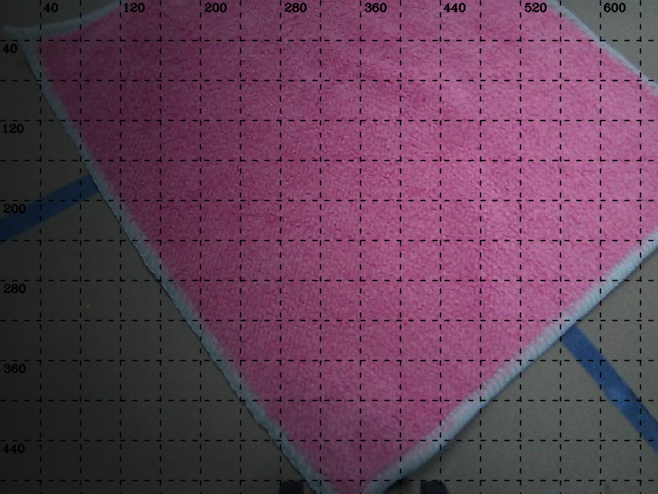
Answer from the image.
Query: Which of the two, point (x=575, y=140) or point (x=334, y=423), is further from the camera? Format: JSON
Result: {"result": "point (x=575, y=140)"}
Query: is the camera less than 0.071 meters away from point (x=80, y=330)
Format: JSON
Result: {"result": false}
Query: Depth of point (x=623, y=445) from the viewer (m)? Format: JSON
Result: {"result_m": 0.170}
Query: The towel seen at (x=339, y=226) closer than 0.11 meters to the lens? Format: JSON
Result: {"result": false}
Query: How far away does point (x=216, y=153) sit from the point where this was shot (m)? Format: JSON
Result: {"result_m": 0.200}
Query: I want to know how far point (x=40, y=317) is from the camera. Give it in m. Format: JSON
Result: {"result_m": 0.174}
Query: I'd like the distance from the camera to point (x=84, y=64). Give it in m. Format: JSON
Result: {"result_m": 0.215}
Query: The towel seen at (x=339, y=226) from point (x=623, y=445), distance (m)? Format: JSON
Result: {"result_m": 0.130}
